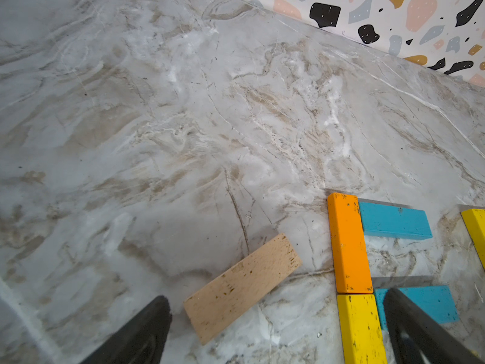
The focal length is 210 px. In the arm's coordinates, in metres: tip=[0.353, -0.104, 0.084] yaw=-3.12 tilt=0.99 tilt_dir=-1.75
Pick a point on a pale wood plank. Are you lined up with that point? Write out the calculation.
Pale wood plank: pixel (242, 288)
Going straight down, the gripper lands at: (244, 304)
Gap right in the image ≈ -0.002 m
Gap up in the image ≈ 0.010 m
Image right, in the arm's axes = (cos(yaw), sin(yaw)) = (cos(-3.12), sin(-3.12)) = (-1.000, -0.022)
Image up, in the arm's axes = (-sin(yaw), cos(yaw)) = (0.022, -1.000)
Move = gap right × image right + gap up × image up = -0.002 × (-1.000, -0.022) + 0.010 × (0.022, -1.000) = (0.002, -0.010) m
Target = tip + move = (0.353, -0.104) + (0.002, -0.010) = (0.355, -0.114) m
Length of the move = √(0.002² + (-0.010)²) = 0.010 m
Lined up (within 0.02 m)? 0.010 < 0.02, so yes
